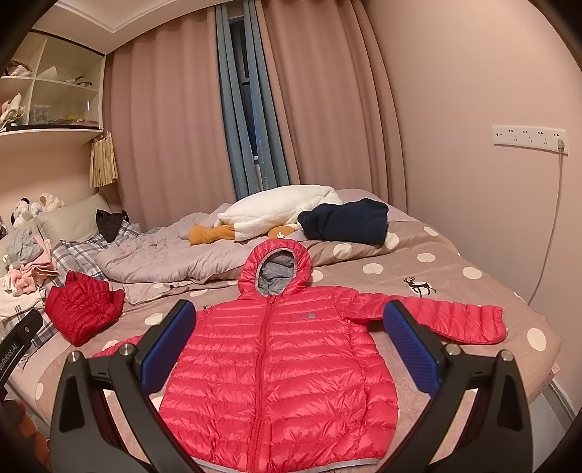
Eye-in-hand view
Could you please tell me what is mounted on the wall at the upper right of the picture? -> A white power socket strip
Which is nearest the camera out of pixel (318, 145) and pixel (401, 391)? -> Pixel (401, 391).
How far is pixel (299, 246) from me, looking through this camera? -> 621 mm.
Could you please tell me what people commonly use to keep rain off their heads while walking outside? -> An umbrella
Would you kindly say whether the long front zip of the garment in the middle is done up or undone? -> Done up
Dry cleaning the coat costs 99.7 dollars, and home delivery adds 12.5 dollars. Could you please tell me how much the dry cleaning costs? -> 99.7 dollars
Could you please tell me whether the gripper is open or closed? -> The gripper is open.
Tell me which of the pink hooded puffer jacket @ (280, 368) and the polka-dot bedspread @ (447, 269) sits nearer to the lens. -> The pink hooded puffer jacket.
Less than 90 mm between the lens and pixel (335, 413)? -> No.
